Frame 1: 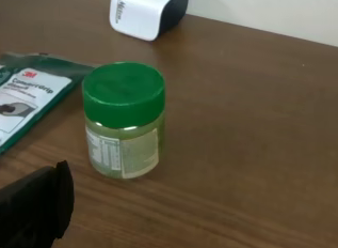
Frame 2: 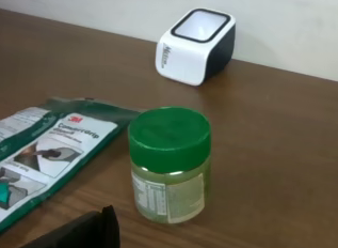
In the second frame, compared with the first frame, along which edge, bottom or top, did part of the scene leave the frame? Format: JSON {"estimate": "bottom"}
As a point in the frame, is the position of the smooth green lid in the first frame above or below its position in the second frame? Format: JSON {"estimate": "above"}
